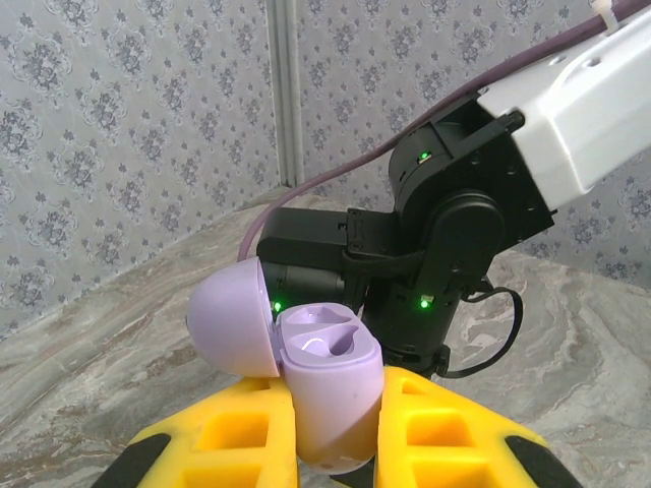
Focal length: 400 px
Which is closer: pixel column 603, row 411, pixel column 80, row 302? Pixel column 603, row 411.
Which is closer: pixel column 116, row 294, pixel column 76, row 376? Pixel column 76, row 376.
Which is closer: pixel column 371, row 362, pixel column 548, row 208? Pixel column 371, row 362.
